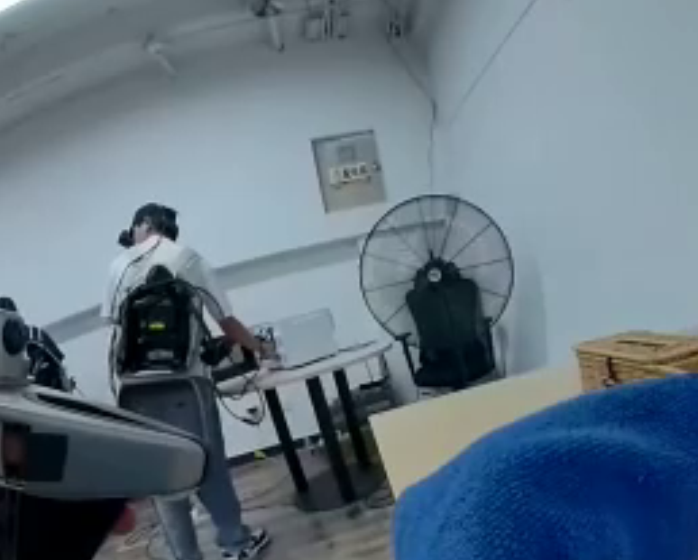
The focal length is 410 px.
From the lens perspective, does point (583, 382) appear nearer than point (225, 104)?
Yes

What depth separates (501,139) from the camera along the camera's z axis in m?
2.191

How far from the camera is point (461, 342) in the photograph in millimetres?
2427

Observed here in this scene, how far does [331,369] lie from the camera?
1.819 m

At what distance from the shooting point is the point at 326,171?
10.716 feet

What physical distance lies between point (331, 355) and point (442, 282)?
811 millimetres

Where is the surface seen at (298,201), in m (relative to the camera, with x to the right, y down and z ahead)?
(-0.374, -0.581, 3.237)

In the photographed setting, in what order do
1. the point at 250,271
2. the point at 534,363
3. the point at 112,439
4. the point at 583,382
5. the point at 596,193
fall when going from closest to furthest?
the point at 112,439, the point at 583,382, the point at 596,193, the point at 534,363, the point at 250,271

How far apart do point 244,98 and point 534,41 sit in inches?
88.04

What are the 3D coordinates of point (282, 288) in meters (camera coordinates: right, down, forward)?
(-0.492, 0.053, 3.198)

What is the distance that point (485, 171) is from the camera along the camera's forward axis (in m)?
2.467

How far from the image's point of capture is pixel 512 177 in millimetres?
2126

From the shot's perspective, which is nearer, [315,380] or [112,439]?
[112,439]

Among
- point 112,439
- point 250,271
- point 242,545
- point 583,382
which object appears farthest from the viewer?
point 250,271

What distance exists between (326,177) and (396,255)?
107.6 cm

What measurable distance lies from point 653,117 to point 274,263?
8.562 ft

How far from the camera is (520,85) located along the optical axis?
6.170 feet

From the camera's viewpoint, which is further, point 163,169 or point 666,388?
point 163,169

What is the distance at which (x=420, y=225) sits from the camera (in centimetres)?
239.7

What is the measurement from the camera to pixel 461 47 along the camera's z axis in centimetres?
251.9

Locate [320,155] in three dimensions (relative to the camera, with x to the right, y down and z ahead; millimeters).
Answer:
(-229, -937, 3277)

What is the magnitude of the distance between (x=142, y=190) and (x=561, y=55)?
2872 mm

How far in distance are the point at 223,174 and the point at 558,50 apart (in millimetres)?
2418
